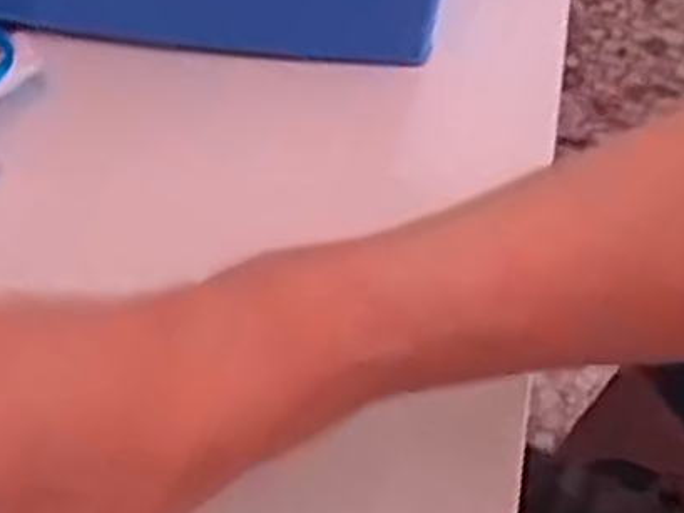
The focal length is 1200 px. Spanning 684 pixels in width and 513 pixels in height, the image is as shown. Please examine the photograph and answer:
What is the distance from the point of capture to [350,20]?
0.458 metres

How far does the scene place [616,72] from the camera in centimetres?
141.0

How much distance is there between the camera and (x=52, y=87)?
44.6 centimetres

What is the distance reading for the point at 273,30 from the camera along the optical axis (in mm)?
460

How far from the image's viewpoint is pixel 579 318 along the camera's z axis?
333mm

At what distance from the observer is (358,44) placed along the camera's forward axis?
465 mm

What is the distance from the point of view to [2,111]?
433 millimetres

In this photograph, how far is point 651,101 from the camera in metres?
1.399

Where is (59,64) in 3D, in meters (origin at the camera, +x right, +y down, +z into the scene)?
(-0.108, -0.074, 0.451)

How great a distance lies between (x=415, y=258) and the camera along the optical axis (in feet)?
1.065

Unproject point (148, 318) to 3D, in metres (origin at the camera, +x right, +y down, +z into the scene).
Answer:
(-0.049, 0.016, 0.302)

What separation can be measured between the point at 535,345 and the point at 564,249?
2.7cm

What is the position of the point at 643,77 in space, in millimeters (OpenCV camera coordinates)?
(344, -207, 1416)
